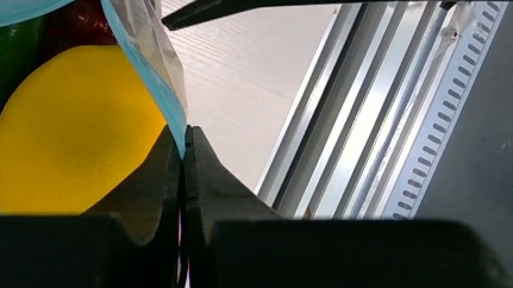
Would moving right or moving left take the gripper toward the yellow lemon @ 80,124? left
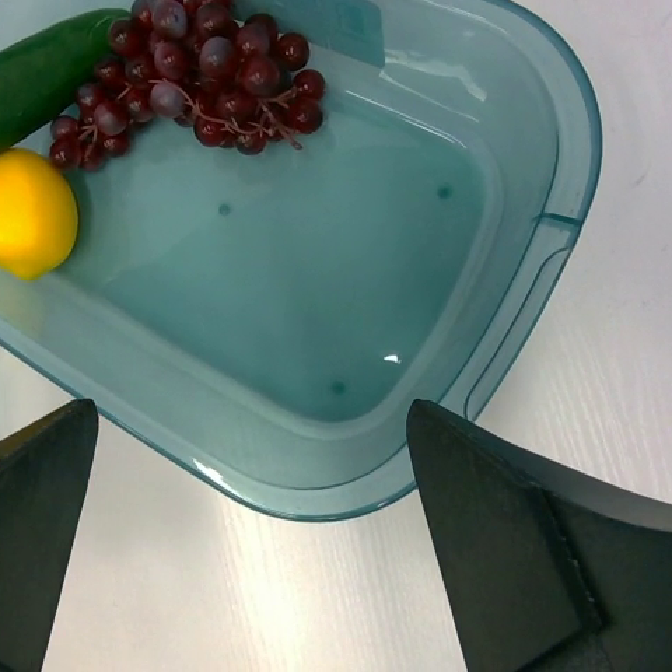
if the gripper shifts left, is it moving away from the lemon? No
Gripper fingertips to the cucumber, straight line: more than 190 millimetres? Yes
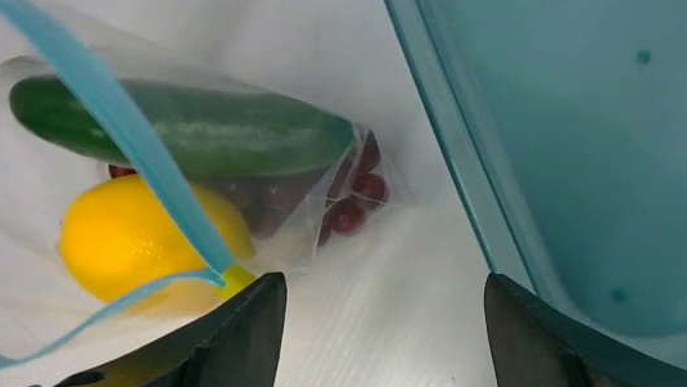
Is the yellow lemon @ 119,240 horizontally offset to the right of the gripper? No
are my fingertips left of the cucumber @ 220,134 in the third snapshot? No
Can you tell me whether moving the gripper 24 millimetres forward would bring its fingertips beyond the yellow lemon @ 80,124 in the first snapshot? Yes
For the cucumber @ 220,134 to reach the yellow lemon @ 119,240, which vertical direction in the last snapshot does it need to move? down
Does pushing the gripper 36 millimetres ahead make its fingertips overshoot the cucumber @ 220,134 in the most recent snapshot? No
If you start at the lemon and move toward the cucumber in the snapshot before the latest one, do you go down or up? up
